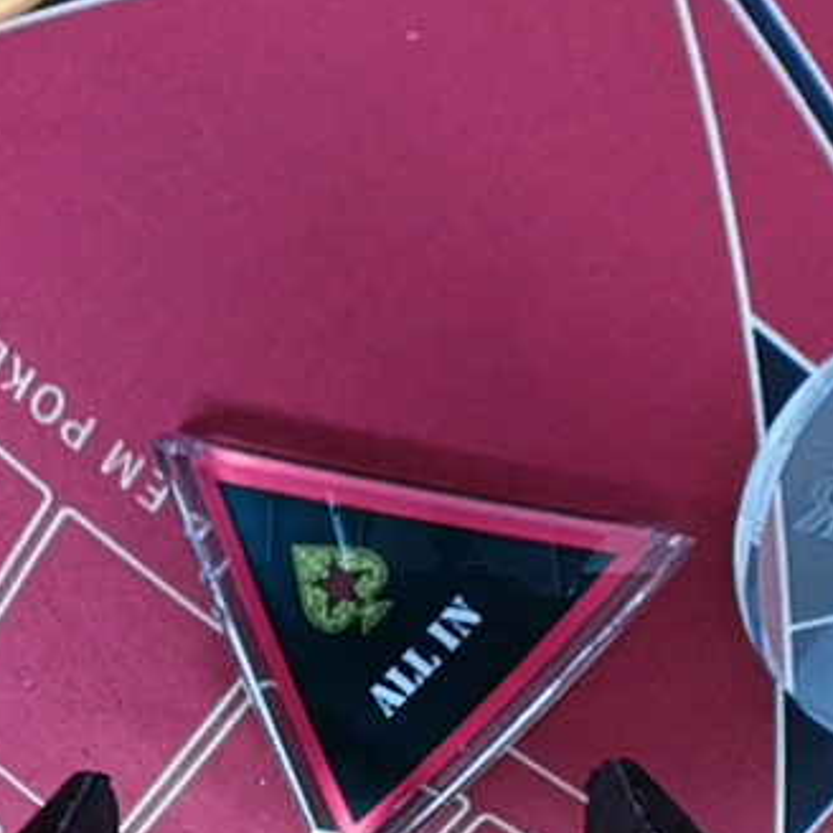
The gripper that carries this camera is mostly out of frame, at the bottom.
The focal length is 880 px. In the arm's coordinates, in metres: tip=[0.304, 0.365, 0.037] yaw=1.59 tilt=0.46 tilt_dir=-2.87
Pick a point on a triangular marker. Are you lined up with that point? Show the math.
Triangular marker: pixel (407, 620)
Spot straight below the gripper: (368, 755)
Offset right in the image ≈ 0.004 m
Offset up in the image ≈ 0.020 m
Image right, in the arm's axes = (cos(yaw), sin(yaw)) = (cos(1.59), sin(1.59)) = (-0.019, 1.000)
Image up, in the arm's axes = (-sin(yaw), cos(yaw)) = (-1.000, -0.019)
Move = offset right * image right + offset up * image up = 0.004 * (-0.019, 1.000) + 0.020 * (-1.000, -0.019) = (-0.020, 0.004) m
New position = tip + move = (0.304, 0.365) + (-0.020, 0.004) = (0.284, 0.369) m
Length of the move = sqrt((-0.020)^2 + 0.004^2) = 0.02040 m
Lined up (within 0.02 m)? 0.02040 >= 0.02, so no
